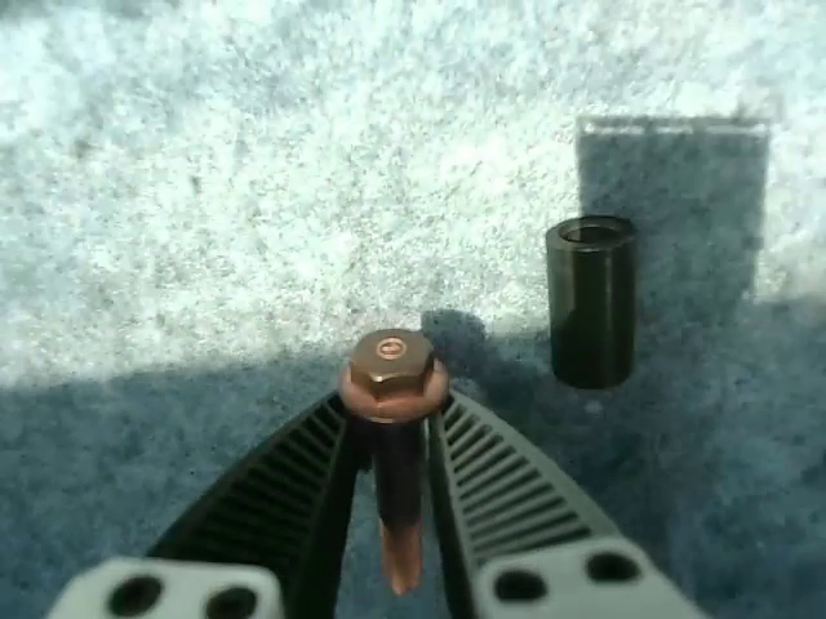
Would you mind estimating how wide the black cylindrical sleeve at (590, 301) is?
A) 35 mm
B) 17 mm
=> B
Give the 3D distance separating the copper-coloured hex-head bolt at (390, 369) and the black cylindrical sleeve at (590, 301).
A) 41 mm
B) 88 mm
=> A
what length is the black cylindrical sleeve at (590, 301)
A) 78 mm
B) 36 mm
C) 171 mm
=> B
i need the depth for the copper-coloured hex-head bolt at (390, 369)
A) 236 mm
B) 112 mm
C) 499 mm
=> B
Depth estimate for the black cylindrical sleeve at (590, 301), please.
A) 113 mm
B) 57 mm
C) 29 mm
D) 14 mm
=> A
